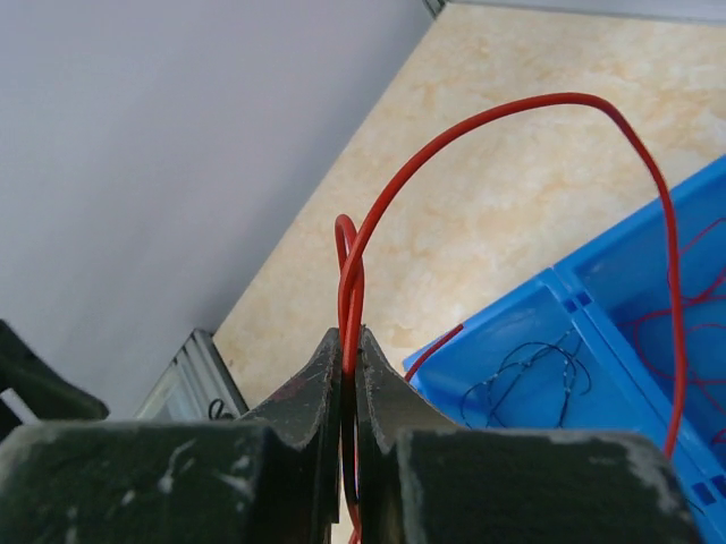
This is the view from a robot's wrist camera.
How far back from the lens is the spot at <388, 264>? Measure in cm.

60.2

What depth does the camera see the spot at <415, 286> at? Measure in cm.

56.2

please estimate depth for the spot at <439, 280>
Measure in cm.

54.3

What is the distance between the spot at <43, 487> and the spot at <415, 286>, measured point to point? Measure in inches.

21.2

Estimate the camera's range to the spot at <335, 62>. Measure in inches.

28.6

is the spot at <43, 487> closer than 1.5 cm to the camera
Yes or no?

no

